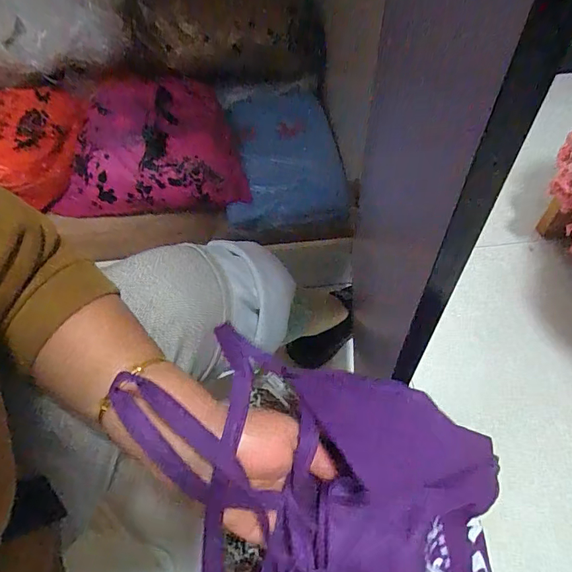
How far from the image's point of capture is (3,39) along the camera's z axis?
32.51 inches

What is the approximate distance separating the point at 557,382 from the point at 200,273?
67.6cm

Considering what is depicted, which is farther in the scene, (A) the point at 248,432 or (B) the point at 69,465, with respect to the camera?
(B) the point at 69,465

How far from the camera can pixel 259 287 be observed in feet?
1.600

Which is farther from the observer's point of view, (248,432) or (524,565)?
(524,565)

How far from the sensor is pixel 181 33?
804mm

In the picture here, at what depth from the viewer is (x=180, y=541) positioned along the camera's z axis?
63.8 centimetres

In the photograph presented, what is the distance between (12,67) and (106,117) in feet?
0.705

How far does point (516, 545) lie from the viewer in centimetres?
64.7

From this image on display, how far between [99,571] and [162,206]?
0.542 m

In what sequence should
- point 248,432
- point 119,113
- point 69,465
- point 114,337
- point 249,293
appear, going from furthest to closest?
1. point 119,113
2. point 249,293
3. point 69,465
4. point 114,337
5. point 248,432

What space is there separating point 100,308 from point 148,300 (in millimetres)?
79

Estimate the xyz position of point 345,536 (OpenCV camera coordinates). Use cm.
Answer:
(3.8, 16.2, 28.8)

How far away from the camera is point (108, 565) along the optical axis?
0.511 meters

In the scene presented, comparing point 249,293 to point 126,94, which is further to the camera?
point 126,94

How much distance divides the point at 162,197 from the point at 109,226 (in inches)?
4.90

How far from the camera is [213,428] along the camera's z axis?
269 millimetres

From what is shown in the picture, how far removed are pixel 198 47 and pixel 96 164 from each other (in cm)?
28.5

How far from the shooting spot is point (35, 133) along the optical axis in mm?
808

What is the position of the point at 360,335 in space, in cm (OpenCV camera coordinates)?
(12.4, 8.2, 74.0)

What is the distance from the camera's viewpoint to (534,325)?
0.862 meters

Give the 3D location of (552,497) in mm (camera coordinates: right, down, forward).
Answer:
(401, 318, 669)

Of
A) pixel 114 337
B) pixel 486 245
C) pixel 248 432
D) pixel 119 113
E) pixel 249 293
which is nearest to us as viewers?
pixel 248 432
